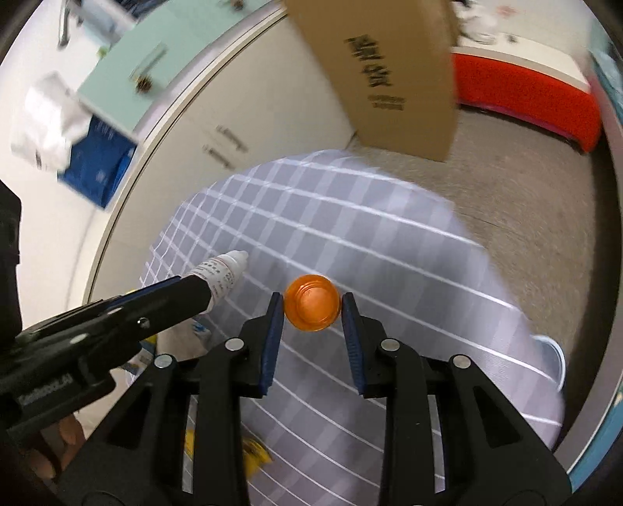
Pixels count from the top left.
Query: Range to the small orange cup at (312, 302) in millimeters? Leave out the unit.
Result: 122
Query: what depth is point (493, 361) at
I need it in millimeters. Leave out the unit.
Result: 109
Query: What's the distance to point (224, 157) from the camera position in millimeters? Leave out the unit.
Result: 651
